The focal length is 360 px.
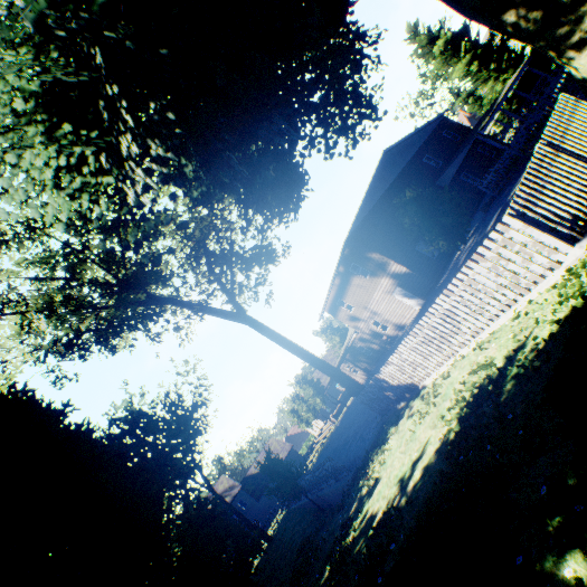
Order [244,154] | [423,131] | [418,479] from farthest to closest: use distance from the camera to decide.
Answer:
[423,131], [244,154], [418,479]

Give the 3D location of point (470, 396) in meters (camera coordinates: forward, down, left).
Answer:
(6.46, 1.92, -3.28)

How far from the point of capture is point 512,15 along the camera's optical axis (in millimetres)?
10134

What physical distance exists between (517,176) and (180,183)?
644 inches

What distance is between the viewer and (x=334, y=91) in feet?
52.9

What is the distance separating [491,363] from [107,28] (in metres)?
10.3

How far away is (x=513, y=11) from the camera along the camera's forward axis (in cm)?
1007

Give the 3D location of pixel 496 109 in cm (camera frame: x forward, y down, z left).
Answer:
(2804, -1387, -1549)

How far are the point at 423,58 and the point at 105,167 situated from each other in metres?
37.9

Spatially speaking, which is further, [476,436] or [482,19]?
[482,19]

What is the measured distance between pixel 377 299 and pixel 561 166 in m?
22.1

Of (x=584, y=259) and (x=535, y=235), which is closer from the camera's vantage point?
(x=584, y=259)

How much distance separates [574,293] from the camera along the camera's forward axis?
5.08 metres

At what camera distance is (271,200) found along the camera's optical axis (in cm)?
1716

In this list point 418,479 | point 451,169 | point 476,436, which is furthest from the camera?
point 451,169

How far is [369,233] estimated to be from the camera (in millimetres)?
26477

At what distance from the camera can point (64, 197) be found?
1232 cm

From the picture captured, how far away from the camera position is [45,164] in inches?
465

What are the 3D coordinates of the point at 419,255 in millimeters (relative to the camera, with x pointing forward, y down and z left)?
(25744, -2627, -9082)

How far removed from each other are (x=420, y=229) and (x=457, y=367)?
52.1 ft

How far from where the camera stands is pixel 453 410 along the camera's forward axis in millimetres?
6950

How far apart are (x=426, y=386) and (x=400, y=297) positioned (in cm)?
1761

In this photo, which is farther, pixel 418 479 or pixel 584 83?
pixel 584 83
